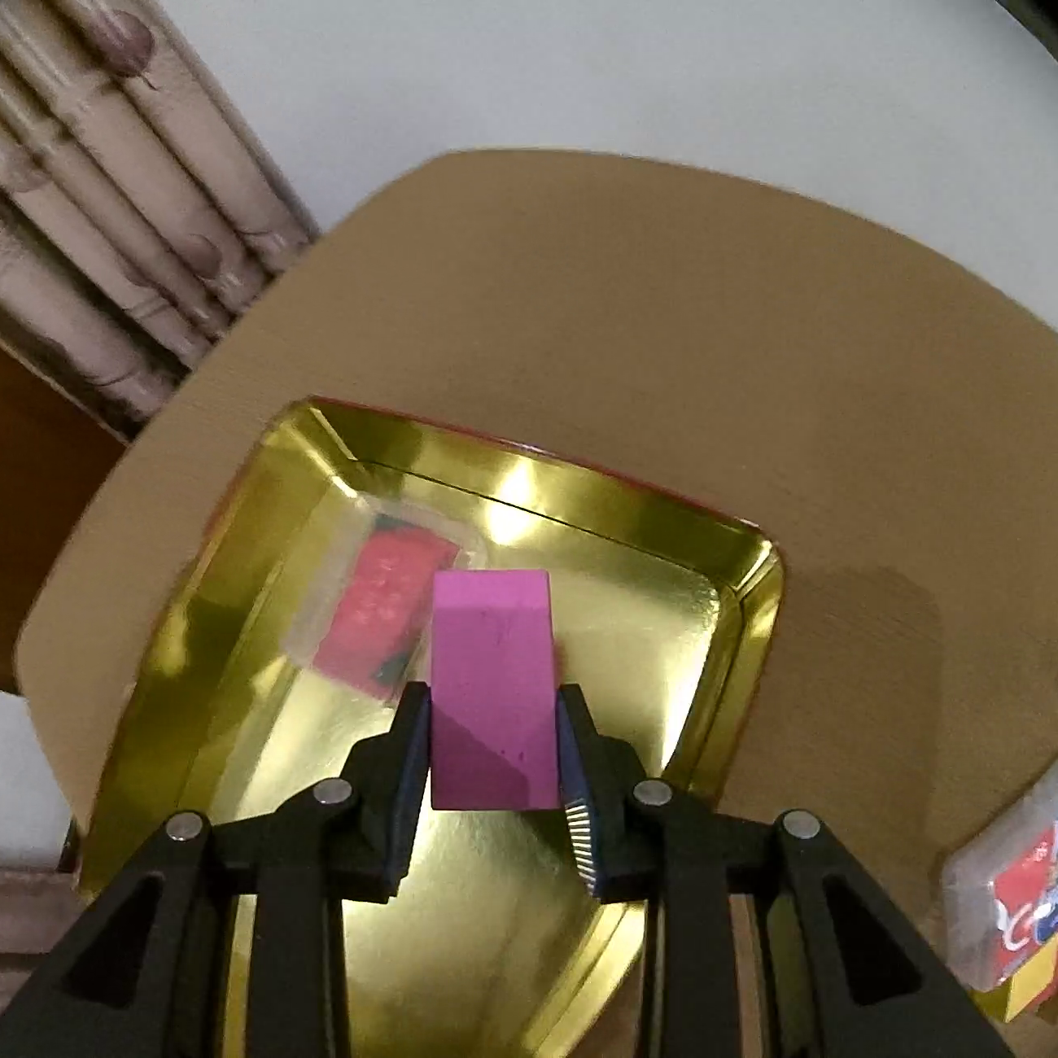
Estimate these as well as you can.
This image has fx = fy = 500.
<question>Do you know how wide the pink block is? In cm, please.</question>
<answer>3.0 centimeters</answer>
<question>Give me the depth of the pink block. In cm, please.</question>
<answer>About 12.4 centimeters.</answer>
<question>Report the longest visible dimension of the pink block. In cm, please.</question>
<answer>I'd put the pink block at 6.0 centimeters.</answer>
